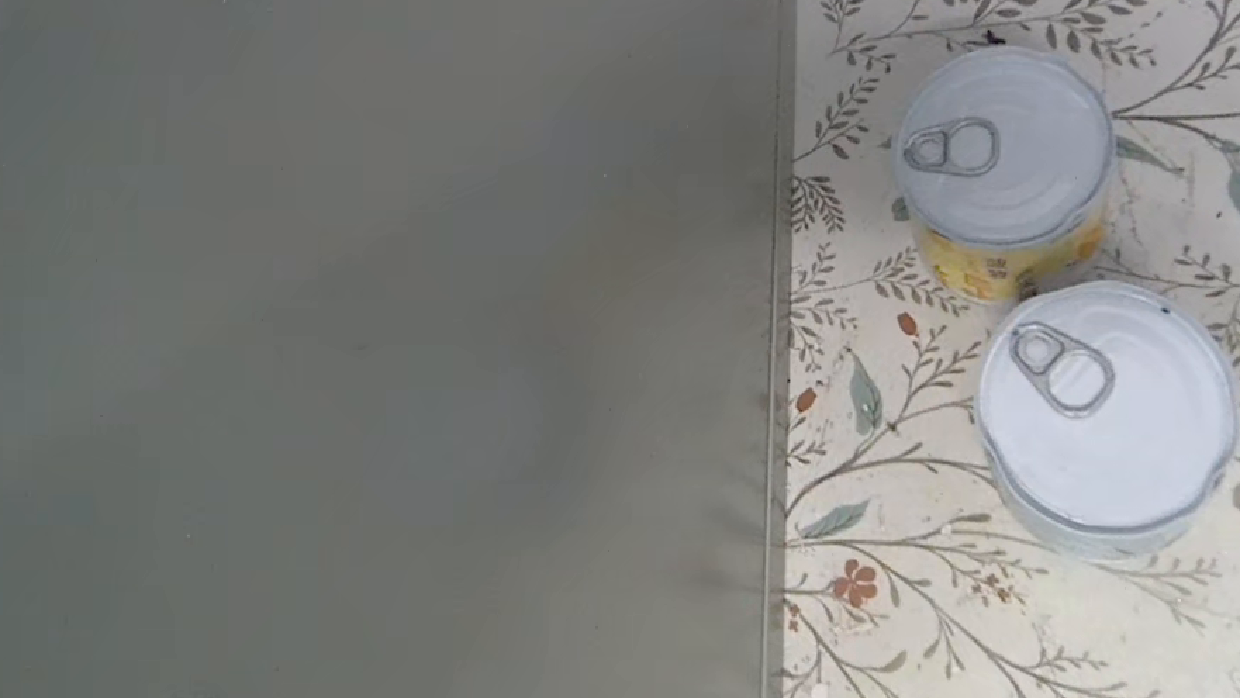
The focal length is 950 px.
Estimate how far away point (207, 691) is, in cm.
11.8
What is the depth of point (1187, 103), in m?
0.38
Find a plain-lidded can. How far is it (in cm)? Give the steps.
Pixel: (1009, 141)
Edges: (908, 209), (1111, 127)
Span in the image = sqrt((1111 - 908)^2 + (209 - 127)^2) = 219 px
Actual span: about 7.4 cm
Depth = focal length * actual span / span in the image = 950 * 7.4 / 219 = 32.1 cm
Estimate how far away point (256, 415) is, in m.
0.13
